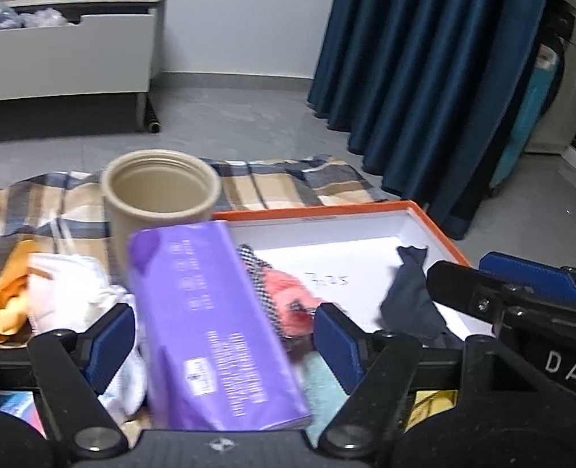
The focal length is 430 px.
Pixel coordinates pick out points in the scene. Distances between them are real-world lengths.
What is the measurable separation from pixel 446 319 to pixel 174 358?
0.261 m

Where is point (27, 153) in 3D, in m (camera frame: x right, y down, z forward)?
(-0.808, -0.249, 1.122)

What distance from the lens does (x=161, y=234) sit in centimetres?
27.3

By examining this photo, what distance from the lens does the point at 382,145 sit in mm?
1396

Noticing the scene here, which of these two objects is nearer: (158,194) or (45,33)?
(158,194)

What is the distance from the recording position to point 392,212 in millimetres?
468

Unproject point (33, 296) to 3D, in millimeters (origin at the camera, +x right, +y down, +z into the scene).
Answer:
(-184, 49, 268)

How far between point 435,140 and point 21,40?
119.3 centimetres

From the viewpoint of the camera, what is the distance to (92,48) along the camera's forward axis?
997 mm

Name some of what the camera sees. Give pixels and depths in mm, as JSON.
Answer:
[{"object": "dark navy sock", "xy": [413, 305], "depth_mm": 356}, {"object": "orange-rimmed white box", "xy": [415, 216], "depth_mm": 464}, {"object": "TV cabinet", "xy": [44, 53], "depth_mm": 940}, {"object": "beige cup", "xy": [161, 196], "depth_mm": 348}, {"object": "pink fuzzy sock", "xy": [287, 302], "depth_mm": 298}, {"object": "purple pack", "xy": [216, 327], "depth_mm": 228}]

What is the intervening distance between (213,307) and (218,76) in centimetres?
168.7

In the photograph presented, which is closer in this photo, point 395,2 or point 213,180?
point 213,180

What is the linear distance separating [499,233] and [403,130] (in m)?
0.530

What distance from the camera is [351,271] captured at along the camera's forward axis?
16.92 inches

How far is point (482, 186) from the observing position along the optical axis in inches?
45.02

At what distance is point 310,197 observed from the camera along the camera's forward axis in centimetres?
51.8

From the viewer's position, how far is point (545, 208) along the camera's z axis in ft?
5.500

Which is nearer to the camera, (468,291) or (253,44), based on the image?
(468,291)
